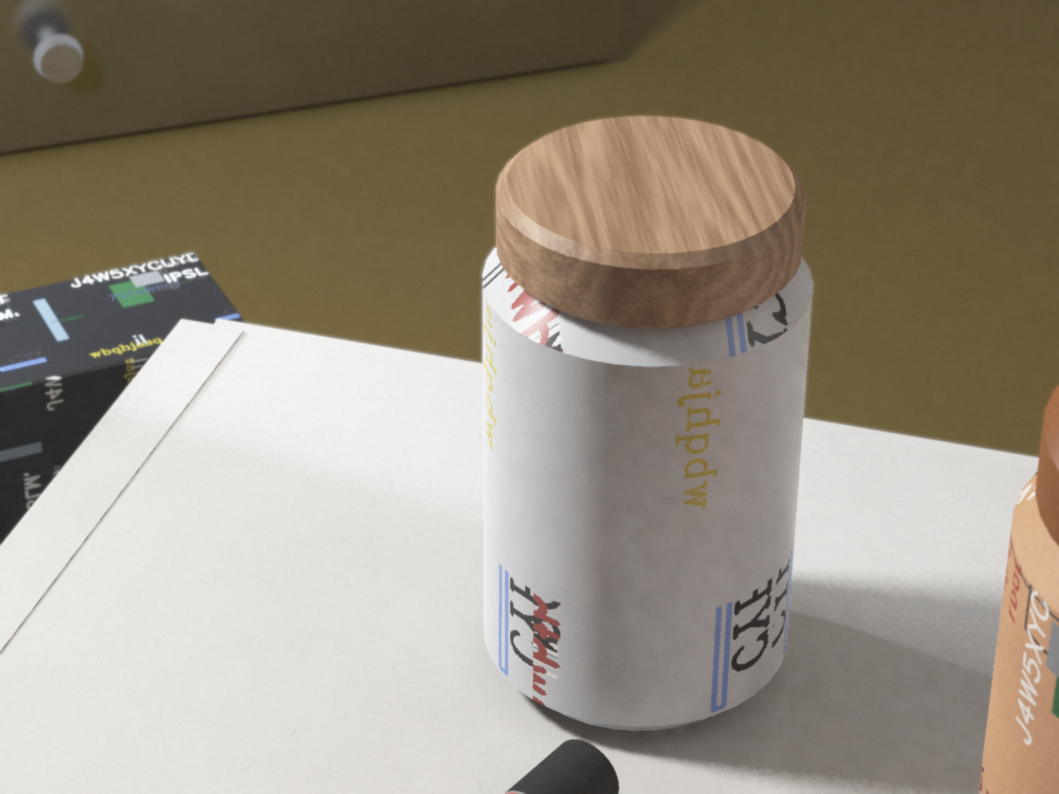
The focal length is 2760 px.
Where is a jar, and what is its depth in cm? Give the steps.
Position in the image: (642, 419)
Edges: (647, 116), (647, 730)
Apparent size = 730 − 116 = 614 px
Physical size ≈ 11.5 cm
Depth = focal length × physical size / apparent size = 2760 × 11.5 / 614 = 51.7 cm
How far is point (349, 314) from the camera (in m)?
1.455
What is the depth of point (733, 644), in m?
0.516
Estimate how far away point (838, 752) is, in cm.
52.3
